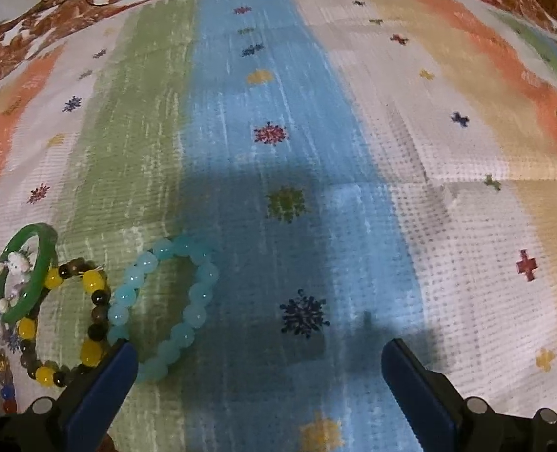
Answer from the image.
> Any idea how far the spot at 344,277 is from the spot at 322,391, in centimeters? Just the number.
5.5
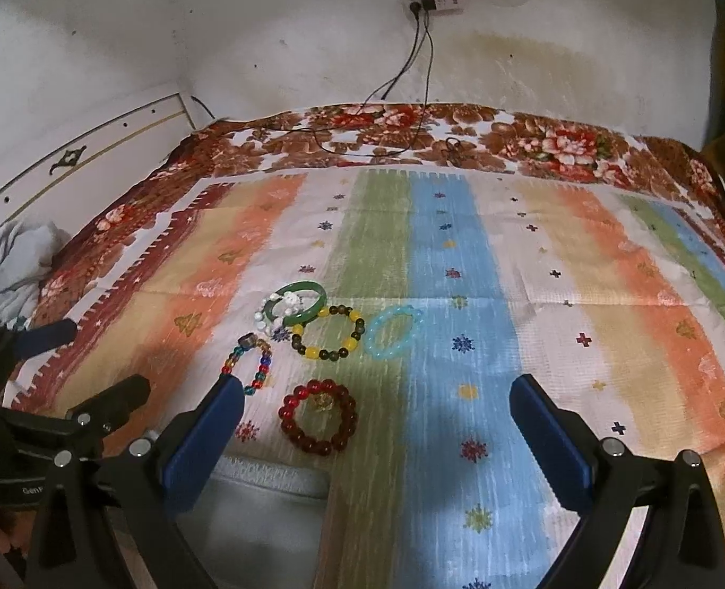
> Any idea how far the spot at 152,354 is from the spot at 403,495, in centimeters? Just the number.
31.0
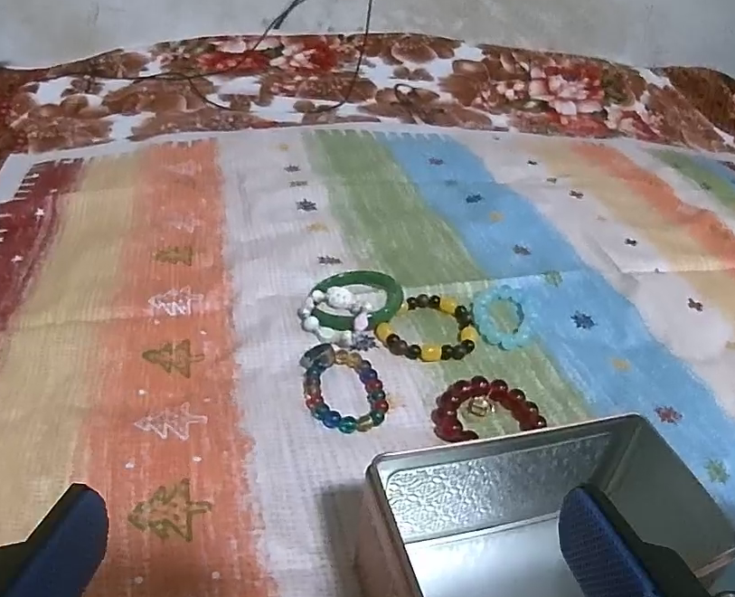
> Any idea how far the spot at 471,261 is from the spot at 299,101, in centimeters? Just the number.
53.2
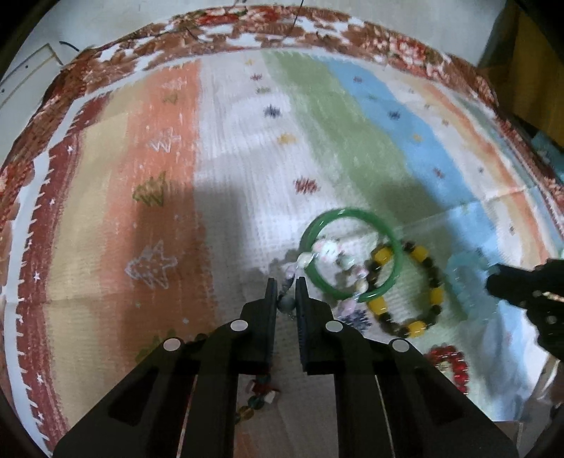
> Any idea how far the spot at 153,99 is from the spot at 157,200, in centimeters? Just the number.
19.9
